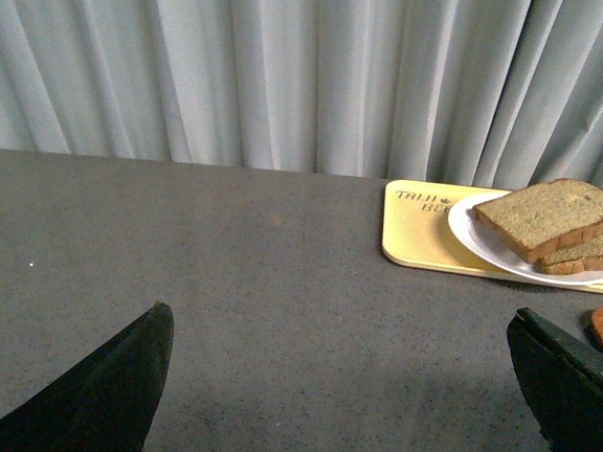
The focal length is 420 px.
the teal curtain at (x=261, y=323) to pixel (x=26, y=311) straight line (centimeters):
Not found.
pleated grey curtain position in the image:
(x=280, y=69)
pixel (x=345, y=84) depth (centimeters):
65
distance camera to the brown crust at (x=548, y=216) (centimeters):
50
point-to-point distance the round shallow white plate at (x=479, y=242)–pixel (x=259, y=283) (centimeters):
28
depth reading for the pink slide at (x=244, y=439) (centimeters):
Not visible.
camera-to-pale yellow rectangular tray at (x=410, y=229) distance (centimeters):
59
pixel (x=358, y=156) depth estimate (centimeters):
73
